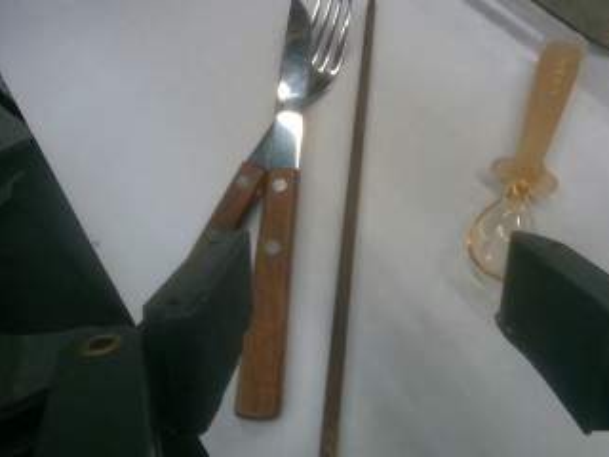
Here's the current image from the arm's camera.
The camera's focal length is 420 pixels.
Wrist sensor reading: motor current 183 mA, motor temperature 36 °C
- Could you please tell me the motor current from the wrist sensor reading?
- 183 mA
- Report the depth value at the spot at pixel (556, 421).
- 13.5 cm
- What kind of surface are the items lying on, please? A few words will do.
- A plain white surface
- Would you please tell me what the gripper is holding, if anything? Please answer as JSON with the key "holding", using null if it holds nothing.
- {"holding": null}
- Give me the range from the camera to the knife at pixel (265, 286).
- 15.7 cm
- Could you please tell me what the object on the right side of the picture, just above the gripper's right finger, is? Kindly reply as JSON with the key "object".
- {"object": "spoon"}
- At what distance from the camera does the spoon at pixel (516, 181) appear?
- 16.4 cm
